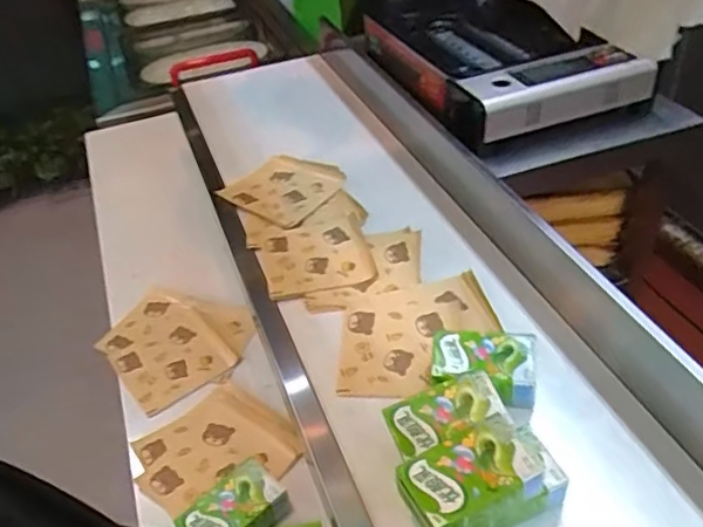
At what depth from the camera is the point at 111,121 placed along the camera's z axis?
5.358 feet

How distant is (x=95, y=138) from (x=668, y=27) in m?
1.45

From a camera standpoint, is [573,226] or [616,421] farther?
[573,226]

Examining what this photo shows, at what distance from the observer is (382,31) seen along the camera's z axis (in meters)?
1.30

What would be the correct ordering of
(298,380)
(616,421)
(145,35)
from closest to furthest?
(616,421) < (298,380) < (145,35)

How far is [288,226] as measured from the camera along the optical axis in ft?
3.21

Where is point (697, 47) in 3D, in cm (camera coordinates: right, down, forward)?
(52.4, -32.7, 100.8)

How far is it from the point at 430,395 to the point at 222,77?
3.646 feet

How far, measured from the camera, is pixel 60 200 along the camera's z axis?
256.0 cm

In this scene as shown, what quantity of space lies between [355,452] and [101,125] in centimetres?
124.3

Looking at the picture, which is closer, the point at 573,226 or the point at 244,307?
the point at 244,307

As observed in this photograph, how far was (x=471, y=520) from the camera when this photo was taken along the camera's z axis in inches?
21.08

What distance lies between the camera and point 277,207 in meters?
1.01

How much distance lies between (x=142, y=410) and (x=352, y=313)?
32.1cm

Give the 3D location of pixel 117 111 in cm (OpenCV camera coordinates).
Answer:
(-57.2, -37.1, 162.7)

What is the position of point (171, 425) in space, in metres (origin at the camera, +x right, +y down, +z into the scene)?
(-0.232, 0.209, 0.858)

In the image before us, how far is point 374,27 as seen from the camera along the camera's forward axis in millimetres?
1292

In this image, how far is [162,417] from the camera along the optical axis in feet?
2.87

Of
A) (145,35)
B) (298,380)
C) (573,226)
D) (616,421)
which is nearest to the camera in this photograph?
(616,421)

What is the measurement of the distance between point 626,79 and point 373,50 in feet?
1.81

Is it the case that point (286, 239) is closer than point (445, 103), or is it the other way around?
point (286, 239)

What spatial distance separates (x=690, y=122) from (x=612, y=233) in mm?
248

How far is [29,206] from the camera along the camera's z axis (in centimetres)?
258.4
